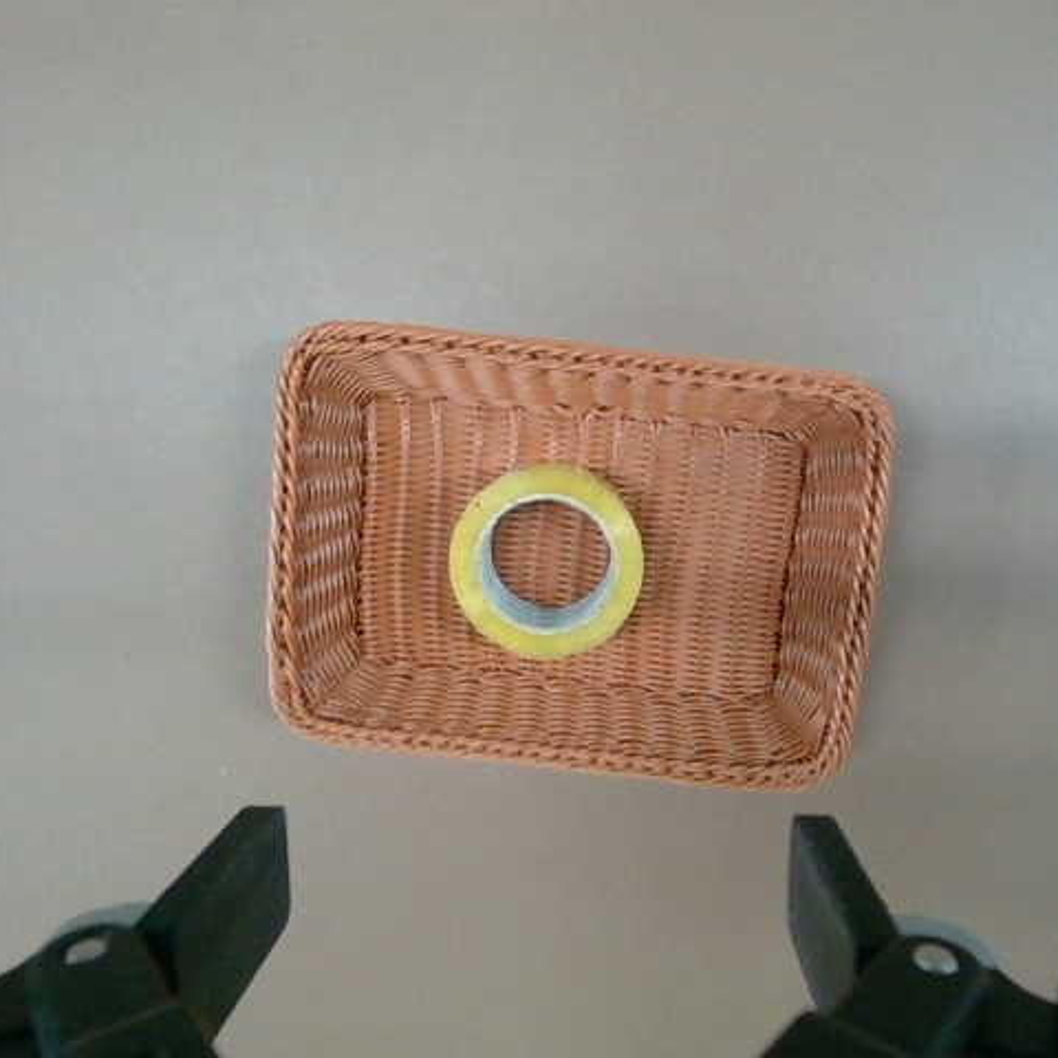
(1) For my lab report, what is the width of the basket seen at (x=748, y=468)? (in centimetres)
Solution: 24.4cm
(2) Estimate the physical length of the basket seen at (x=748, y=468) from the picture. (in centimetres)
Solution: 34.5cm
